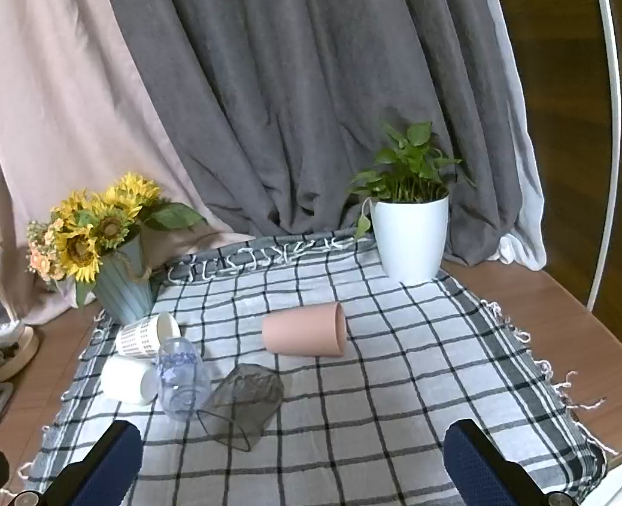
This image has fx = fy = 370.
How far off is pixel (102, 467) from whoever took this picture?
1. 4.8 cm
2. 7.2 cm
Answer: 2.
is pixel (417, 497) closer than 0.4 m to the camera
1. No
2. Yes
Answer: 2.
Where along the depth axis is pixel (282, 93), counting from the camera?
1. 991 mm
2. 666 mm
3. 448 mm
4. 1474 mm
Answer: 2.
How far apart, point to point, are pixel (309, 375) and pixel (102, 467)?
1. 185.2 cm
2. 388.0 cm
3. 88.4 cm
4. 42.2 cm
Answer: 4.
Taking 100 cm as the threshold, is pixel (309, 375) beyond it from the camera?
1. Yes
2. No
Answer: 2.
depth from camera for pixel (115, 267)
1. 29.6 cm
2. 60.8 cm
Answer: 2.
